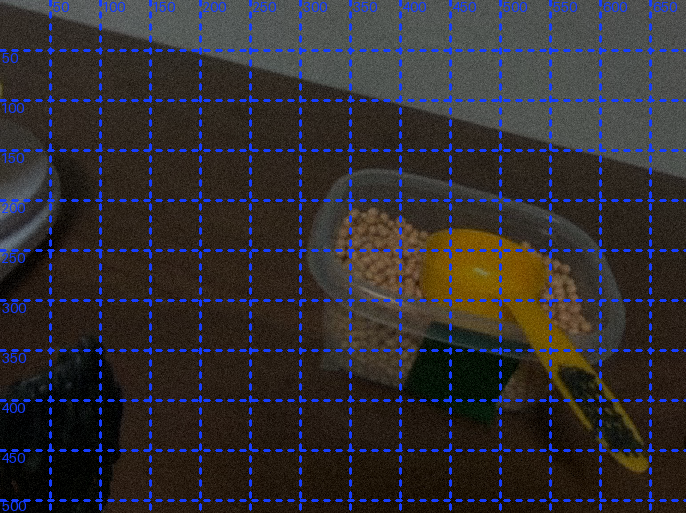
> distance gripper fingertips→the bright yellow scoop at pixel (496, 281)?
0.202 m
